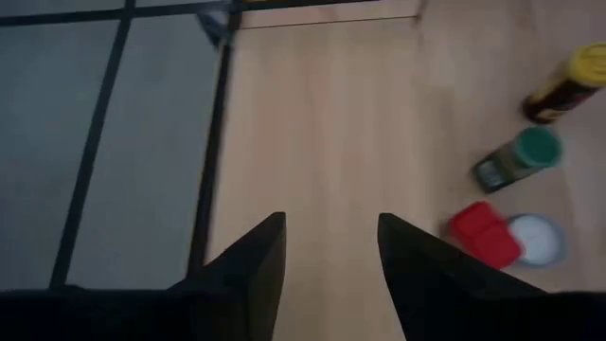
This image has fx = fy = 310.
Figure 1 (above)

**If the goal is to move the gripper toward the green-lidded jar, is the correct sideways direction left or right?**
right

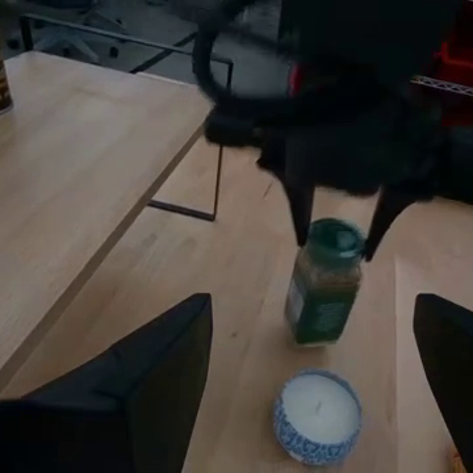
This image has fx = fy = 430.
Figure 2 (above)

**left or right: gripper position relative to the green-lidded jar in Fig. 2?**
left

